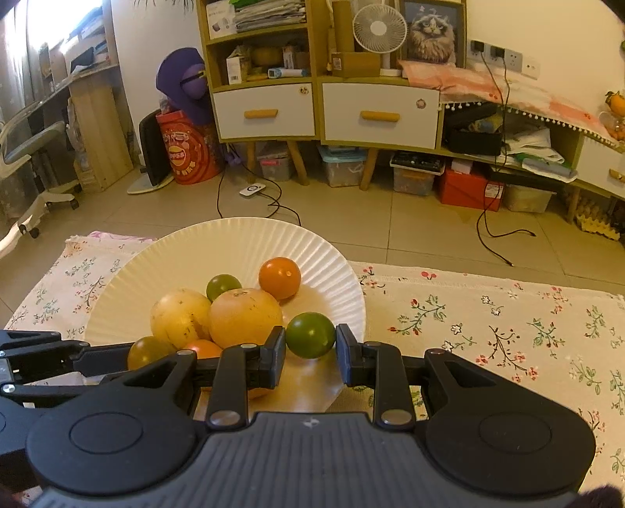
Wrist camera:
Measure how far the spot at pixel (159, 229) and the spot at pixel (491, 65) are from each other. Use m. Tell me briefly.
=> Close to 1.386m.
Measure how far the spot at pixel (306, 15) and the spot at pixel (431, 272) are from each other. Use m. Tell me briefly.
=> Close to 0.852m.
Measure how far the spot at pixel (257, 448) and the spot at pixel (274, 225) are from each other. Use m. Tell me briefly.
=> Close to 0.221m.
